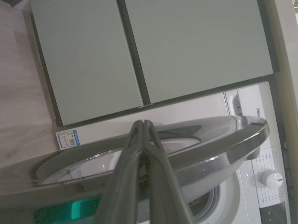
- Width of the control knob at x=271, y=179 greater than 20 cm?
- no
